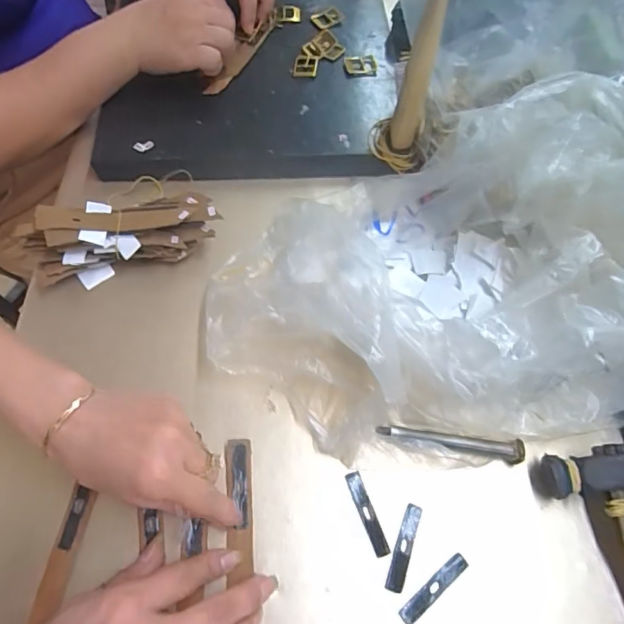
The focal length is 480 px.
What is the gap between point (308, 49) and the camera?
49.2cm

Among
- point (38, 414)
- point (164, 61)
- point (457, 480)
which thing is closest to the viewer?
point (38, 414)

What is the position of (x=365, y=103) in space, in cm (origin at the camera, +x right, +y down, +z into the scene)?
(4.9, -20.0, 46.7)

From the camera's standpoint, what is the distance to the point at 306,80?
0.483 metres

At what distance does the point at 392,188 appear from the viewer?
41.7cm

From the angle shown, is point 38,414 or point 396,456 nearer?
point 38,414

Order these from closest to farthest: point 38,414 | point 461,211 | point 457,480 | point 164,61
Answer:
point 38,414 → point 457,480 → point 461,211 → point 164,61

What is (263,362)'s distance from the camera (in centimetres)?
35.3

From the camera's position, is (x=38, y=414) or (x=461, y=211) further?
(x=461, y=211)

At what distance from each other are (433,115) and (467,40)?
0.093 m

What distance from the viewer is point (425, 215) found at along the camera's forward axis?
0.408m

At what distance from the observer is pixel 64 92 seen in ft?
1.395

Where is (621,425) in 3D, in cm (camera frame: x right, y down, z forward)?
(20.1, 7.4, 34.1)

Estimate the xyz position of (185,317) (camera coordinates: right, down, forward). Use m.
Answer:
(-0.103, 0.004, 0.381)

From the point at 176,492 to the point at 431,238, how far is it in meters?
0.281

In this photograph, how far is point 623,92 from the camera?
351mm

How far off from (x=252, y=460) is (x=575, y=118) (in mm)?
310

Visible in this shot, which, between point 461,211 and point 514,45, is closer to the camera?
point 461,211

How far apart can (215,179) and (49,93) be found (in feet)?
0.559

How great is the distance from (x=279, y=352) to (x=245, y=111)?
0.250 metres

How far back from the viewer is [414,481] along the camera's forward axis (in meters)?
0.340

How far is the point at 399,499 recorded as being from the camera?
1.096 ft

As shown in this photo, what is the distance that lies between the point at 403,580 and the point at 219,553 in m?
0.117
